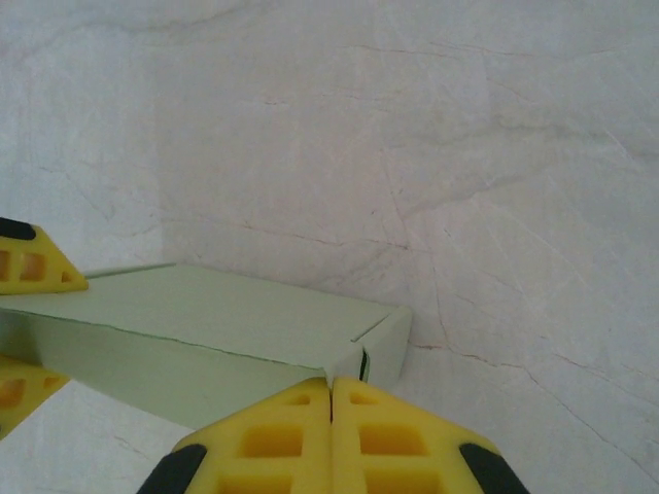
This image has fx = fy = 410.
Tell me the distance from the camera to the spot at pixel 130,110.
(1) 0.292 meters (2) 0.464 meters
(1) 0.292 meters

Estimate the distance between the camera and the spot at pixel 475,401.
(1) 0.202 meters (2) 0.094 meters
(1) 0.202 meters

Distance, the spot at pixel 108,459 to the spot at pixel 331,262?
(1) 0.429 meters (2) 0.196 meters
(2) 0.196 meters

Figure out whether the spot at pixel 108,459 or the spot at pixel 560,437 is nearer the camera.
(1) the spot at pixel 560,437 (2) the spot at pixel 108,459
(1) the spot at pixel 560,437

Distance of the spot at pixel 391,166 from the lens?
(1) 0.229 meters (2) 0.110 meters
(1) 0.229 meters

